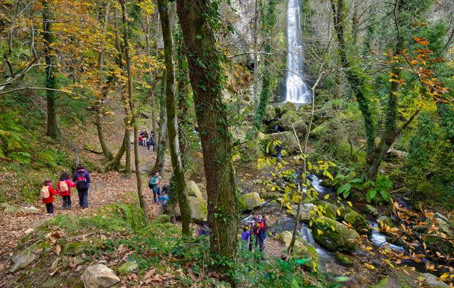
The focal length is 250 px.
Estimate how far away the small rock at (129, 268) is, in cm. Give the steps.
Edge pixels: (118, 271), (136, 262)
Physical size ≈ 29.7 cm
Apparent size = √((136 - 118)² + (271 - 262)²) = 20 px
Depth = focal length × physical size / apparent size = 250 × 29.7 / 20 = 371.2 cm
